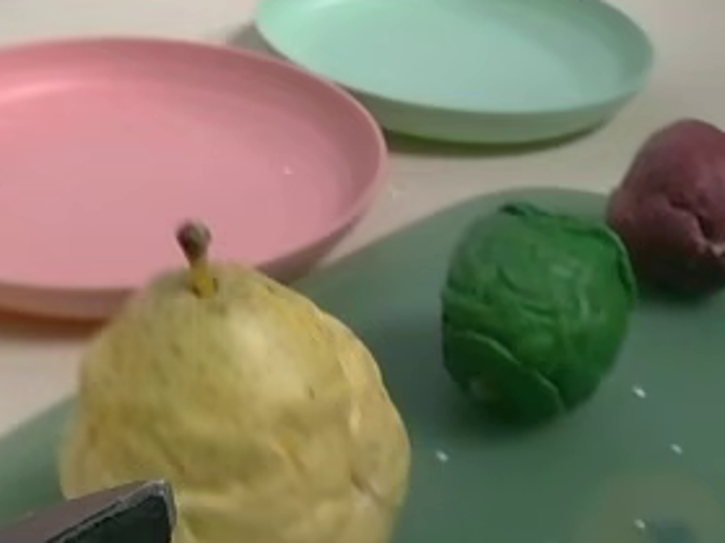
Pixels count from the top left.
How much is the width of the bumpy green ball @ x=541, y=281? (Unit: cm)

It's about 5.1 centimetres across.

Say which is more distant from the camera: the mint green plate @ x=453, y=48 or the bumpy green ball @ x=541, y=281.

The mint green plate is further.

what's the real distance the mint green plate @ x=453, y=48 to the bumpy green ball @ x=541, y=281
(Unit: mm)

The distance is about 293 millimetres.

